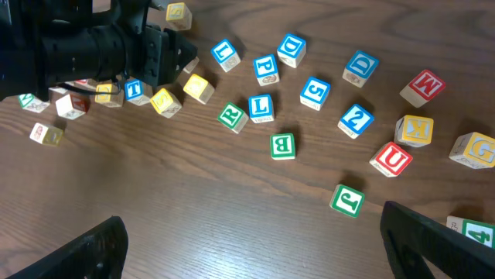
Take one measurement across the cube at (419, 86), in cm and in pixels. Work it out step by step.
True span ≈ 3.0 cm
Edges: (413, 79), (431, 98)
Apparent span = √((431 − 413)² + (98 − 79)²) = 26 px
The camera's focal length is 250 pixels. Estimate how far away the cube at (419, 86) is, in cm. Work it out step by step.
Distance = focal length × true span / apparent span = 250 × 3.0 / 26 = 28.8 cm
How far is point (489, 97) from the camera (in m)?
0.306
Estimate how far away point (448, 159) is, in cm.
30.4
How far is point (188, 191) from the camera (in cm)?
37.4
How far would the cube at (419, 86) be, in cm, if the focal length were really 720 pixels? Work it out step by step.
Distance = focal length × true span / apparent span = 720 × 3.0 / 26 = 83.1 cm
